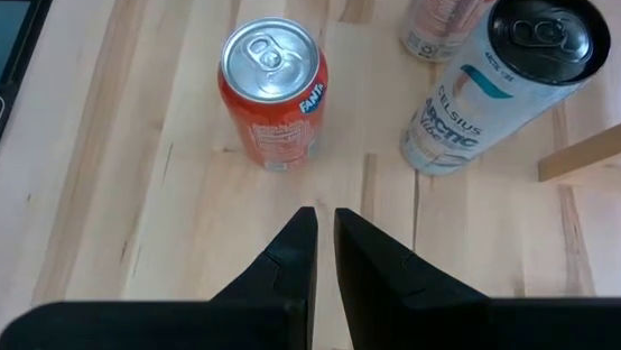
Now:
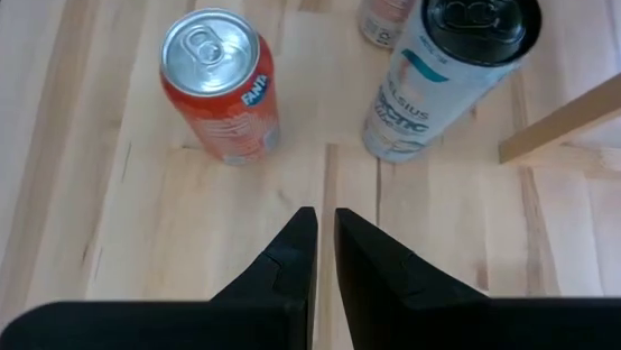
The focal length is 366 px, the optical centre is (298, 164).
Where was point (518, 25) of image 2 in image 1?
[585, 45]
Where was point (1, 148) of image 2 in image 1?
[47, 143]
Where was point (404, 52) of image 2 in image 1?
[463, 67]
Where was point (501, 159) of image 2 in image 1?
[541, 178]
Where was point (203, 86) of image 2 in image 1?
[262, 93]
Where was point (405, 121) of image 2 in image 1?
[454, 135]
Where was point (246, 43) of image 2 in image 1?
[305, 52]
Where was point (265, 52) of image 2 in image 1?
[322, 61]
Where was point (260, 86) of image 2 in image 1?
[317, 95]
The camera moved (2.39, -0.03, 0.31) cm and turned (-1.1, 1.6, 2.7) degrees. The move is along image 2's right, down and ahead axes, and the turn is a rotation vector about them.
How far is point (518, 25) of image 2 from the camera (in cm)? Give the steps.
Same point in image 1: (585, 45)
Lens distortion: small
Without the rotation = (585, 45) rotated by (1.1, -1.6, -2.7) degrees = (565, 27)
Parallax in x = 565 - 518 = 47 px
Pixels from centre = 565 - 298 = 267 px
Depth = (focal length × move right - pixels from centre × move ahead) / parallax = (366 × 2.39 - 267 × 0.31) / 47 = (874.74 - 82.77) / 47 = 791.97 / 47 = 16.9 cm
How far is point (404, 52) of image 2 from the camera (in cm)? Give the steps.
Same point in image 1: (463, 67)
Lens distortion: small
Without the rotation = (463, 67) rotated by (1.1, -1.6, -2.7) degrees = (447, 53)
Parallax in x = 447 - 404 = 43 px
Pixels from centre = 447 - 298 = 149 px
Depth = (focal length × move right - pixels from centre × move ahead) / parallax = (366 × 2.39 - 149 × 0.31) / 43 = (874.74 - 46.19) / 43 = 828.55 / 43 = 19.3 cm
